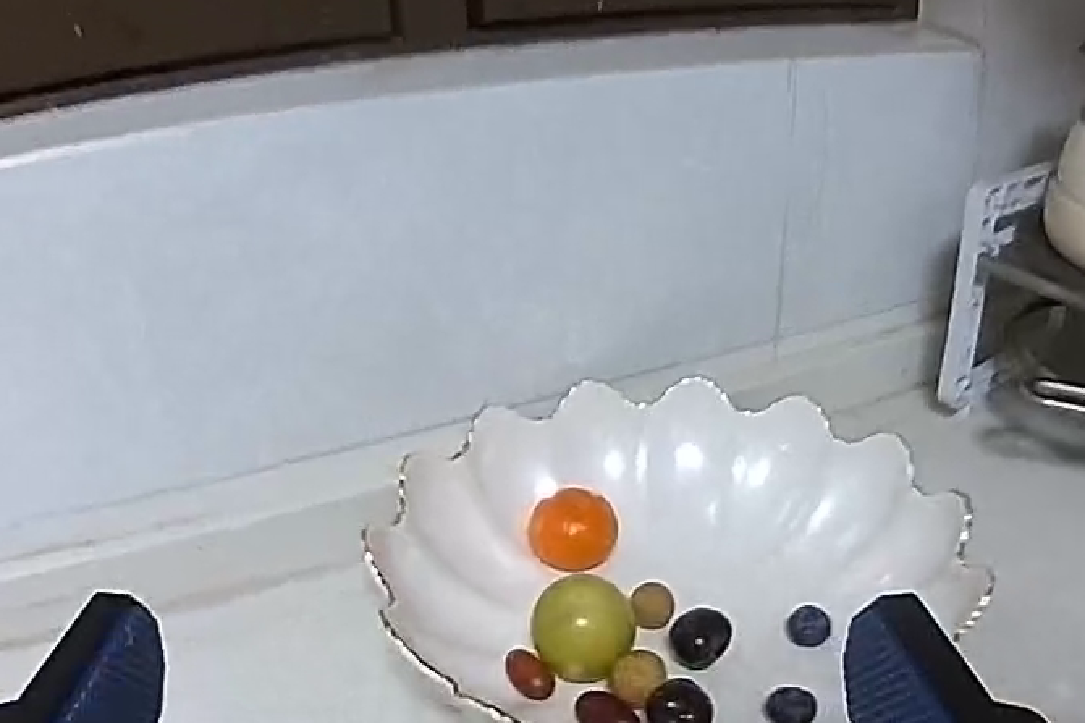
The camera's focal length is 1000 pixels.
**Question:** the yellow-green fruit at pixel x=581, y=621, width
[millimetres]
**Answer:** Roughly 46 millimetres.

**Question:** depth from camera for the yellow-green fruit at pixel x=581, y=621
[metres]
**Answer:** About 0.425 metres from the camera.

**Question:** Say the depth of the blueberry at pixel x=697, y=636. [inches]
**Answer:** 17.1 inches or so.

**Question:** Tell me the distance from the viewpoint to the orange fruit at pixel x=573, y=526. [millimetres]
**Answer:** About 506 millimetres.

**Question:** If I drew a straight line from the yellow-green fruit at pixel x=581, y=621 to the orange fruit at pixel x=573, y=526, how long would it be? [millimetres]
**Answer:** Estimated: 86 millimetres.

